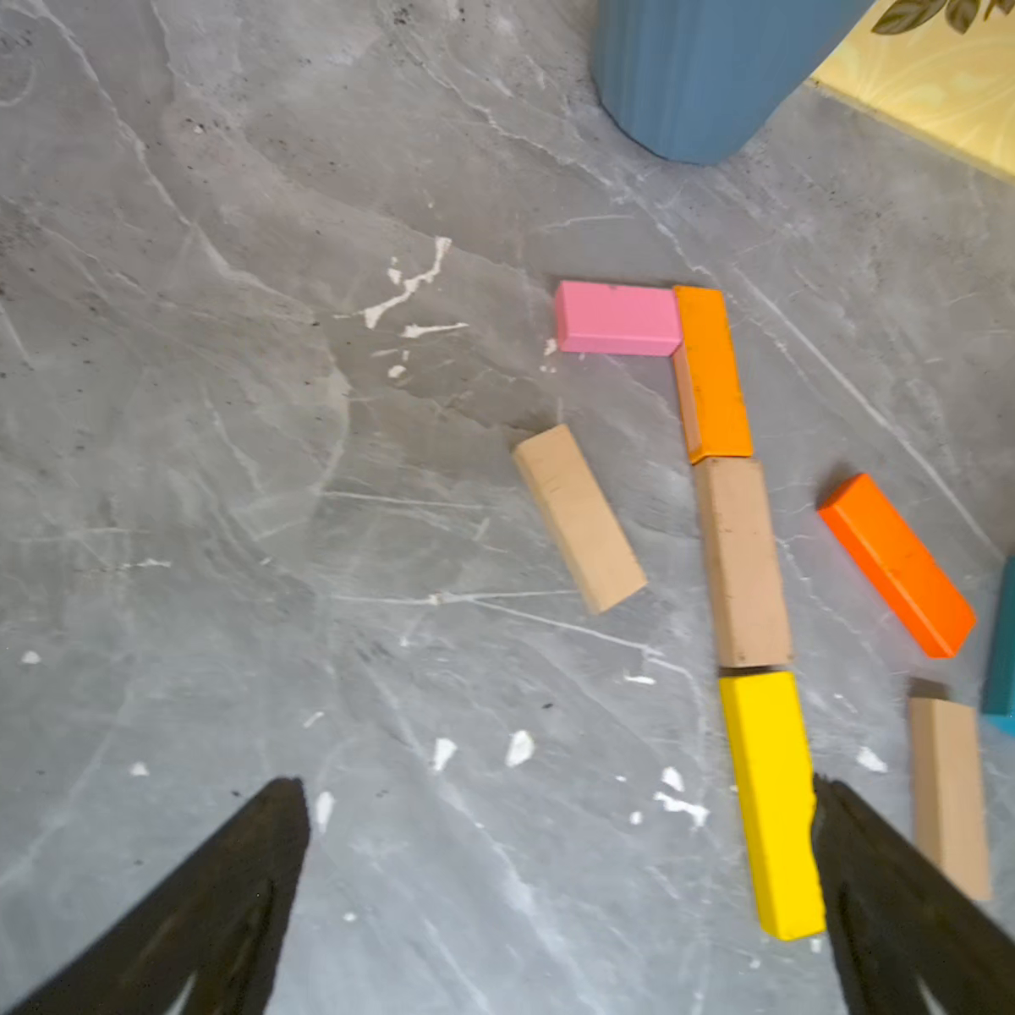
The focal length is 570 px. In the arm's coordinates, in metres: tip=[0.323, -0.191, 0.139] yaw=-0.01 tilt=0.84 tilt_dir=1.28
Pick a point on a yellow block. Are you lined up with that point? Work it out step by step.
Yellow block: at (759, 699)
Spot straight below the gripper: (444, 749)
Error right in the picture ≈ 0.129 m
Error up in the picture ≈ 0.016 m
Picture right, in the arm's axes = (cos(yaw), sin(yaw)) = (cos(-0.01), sin(-0.01)) = (1.000, -0.010)
Picture up, in the arm's axes = (-sin(yaw), cos(yaw)) = (0.010, 1.000)
Move = error right · picture right + error up · picture up = 0.129 · (1.000, -0.010) + 0.016 · (0.010, 1.000) = (0.129, 0.015) m
New position = tip + move = (0.323, -0.191) + (0.129, 0.015) = (0.452, -0.176) m
Length of the move = √(0.129² + 0.015²) = 0.130 m
Lined up (within 0.02 m)? 0.130 ≥ 0.02, so no
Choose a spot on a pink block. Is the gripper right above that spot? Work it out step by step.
Pink block: at (613, 319)
Spot straight below the gripper: (444, 749)
Error right in the picture ≈ 0.068 m
Error up in the picture ≈ 0.179 m
Picture right, in the arm's axes = (cos(yaw), sin(yaw)) = (cos(-0.01), sin(-0.01)) = (1.000, -0.010)
Picture up, in the arm's axes = (-sin(yaw), cos(yaw)) = (0.010, 1.000)
Move = error right · picture right + error up · picture up = 0.068 · (1.000, -0.010) + 0.179 · (0.010, 1.000) = (0.070, 0.178) m
New position = tip + move = (0.323, -0.191) + (0.070, 0.178) = (0.393, -0.013) m
Length of the move = √(0.070² + 0.178²) = 0.191 m
Lined up (within 0.02 m)? 0.191 ≥ 0.02, so no
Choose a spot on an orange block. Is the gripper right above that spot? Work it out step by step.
Orange block: at (861, 516)
Spot straight below the gripper: (444, 749)
Error right in the picture ≈ 0.199 m
Error up in the picture ≈ 0.097 m
Picture right, in the arm's axes = (cos(yaw), sin(yaw)) = (cos(-0.01), sin(-0.01)) = (1.000, -0.010)
Picture up, in the arm's axes = (-sin(yaw), cos(yaw)) = (0.010, 1.000)
Move = error right · picture right + error up · picture up = 0.199 · (1.000, -0.010) + 0.097 · (0.010, 1.000) = (0.200, 0.095) m
New position = tip + move = (0.323, -0.191) + (0.200, 0.095) = (0.523, -0.096) m
Length of the move = √(0.200² + 0.095²) = 0.221 m
Lined up (within 0.02 m)? 0.221 ≥ 0.02, so no
